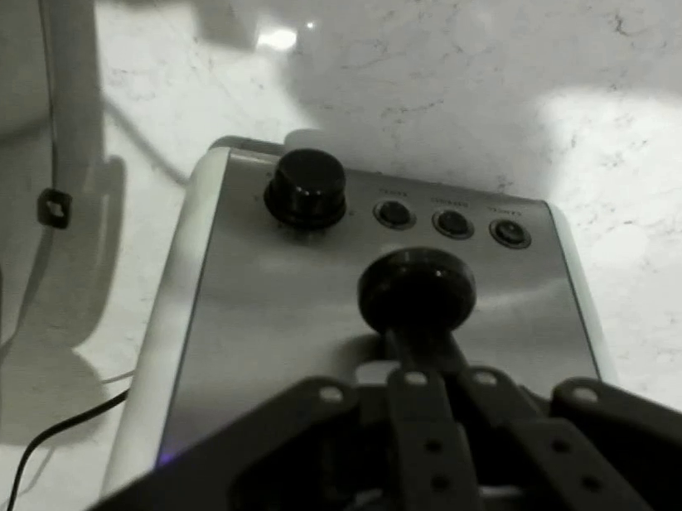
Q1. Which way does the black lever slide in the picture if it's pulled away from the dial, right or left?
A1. Right

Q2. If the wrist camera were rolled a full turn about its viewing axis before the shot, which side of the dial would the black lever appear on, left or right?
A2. Right

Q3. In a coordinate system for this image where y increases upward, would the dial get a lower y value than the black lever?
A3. No

